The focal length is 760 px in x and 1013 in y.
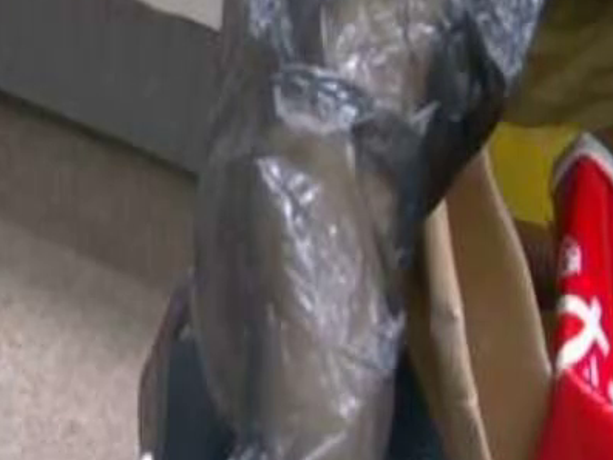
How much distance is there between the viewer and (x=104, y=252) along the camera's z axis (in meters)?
0.596

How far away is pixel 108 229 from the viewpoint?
24.12 inches

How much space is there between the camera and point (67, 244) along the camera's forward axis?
1.931 ft

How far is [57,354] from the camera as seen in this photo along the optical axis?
20.64 inches

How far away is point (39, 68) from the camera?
64.8 cm

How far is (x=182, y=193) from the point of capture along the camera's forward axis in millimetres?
666

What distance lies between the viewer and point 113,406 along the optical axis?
51.8cm

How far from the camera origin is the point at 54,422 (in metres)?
0.492

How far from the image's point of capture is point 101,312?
0.560m
